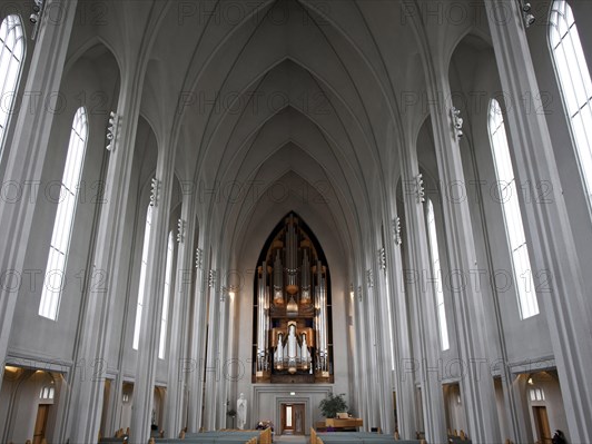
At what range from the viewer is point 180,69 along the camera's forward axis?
1540 cm

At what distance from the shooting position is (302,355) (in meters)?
27.6

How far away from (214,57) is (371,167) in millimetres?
8523

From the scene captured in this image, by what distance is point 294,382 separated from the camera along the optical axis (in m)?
27.6

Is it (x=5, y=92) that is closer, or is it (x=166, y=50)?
(x=5, y=92)

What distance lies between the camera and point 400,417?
16.4m

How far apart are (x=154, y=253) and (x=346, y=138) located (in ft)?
38.7

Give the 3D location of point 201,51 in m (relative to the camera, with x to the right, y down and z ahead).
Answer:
(-3.21, -5.80, 15.78)

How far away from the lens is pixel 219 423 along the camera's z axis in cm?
2346

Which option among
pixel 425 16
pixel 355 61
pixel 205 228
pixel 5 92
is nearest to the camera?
pixel 5 92

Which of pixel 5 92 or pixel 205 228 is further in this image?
pixel 205 228

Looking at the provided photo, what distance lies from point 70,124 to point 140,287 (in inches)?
302

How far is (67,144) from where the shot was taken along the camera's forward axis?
13443 millimetres

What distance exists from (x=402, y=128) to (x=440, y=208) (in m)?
4.73

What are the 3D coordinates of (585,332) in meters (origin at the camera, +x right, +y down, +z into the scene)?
(3.74, 1.42, 6.08)

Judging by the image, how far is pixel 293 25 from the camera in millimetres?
18064

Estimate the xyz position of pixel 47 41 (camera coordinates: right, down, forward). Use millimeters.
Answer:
(-4180, -3029, 7725)

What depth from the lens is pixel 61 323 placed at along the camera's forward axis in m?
13.1

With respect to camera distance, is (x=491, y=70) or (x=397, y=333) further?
(x=397, y=333)

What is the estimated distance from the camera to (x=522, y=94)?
286 inches

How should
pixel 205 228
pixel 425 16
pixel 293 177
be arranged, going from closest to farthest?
pixel 425 16 < pixel 205 228 < pixel 293 177

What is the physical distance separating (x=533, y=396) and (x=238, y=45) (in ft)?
49.8

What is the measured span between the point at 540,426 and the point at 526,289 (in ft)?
12.6
